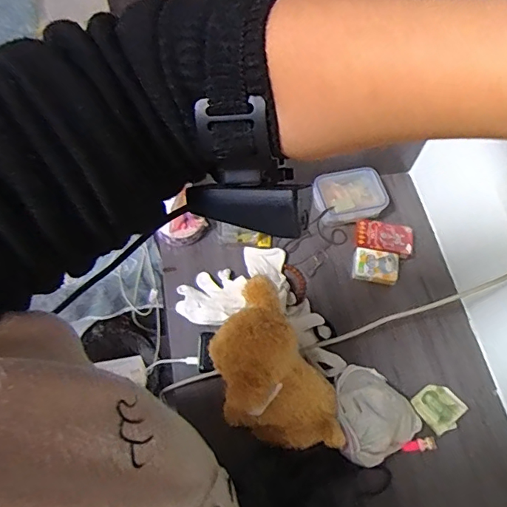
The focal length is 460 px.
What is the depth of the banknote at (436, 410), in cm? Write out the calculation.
Endpoints: (422, 388), (456, 428)
Real span ~ 8.1 cm
Apparent span = sqrt((456 - 422)**2 + (428 - 388)**2) = 52 px
Distance from the camera = focal length * real span / apparent span = 460 * 8.1 / 52 = 71.7 cm
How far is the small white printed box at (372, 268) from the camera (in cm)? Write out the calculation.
Endpoints: (352, 262), (399, 271)
Real span ~ 8.4 cm
Apparent span = sqrt((399 - 352)**2 + (271 - 262)**2) = 48 px
Distance from the camera = focal length * real span / apparent span = 460 * 8.4 / 48 = 80.5 cm
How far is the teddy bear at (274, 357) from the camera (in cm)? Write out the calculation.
Endpoints: (245, 284), (341, 449)
Real span ~ 25.2 cm
Apparent span = sqrt((341 - 245)**2 + (449 - 284)**2) = 191 px
Distance from the camera = focal length * real span / apparent span = 460 * 25.2 / 191 = 60.7 cm
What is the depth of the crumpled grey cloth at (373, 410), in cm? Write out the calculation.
Endpoints: (372, 368), (372, 467)
Real span ~ 14.6 cm
Apparent span = 467 - 368 = 99 px
Distance from the camera = focal length * real span / apparent span = 460 * 14.6 / 99 = 67.8 cm
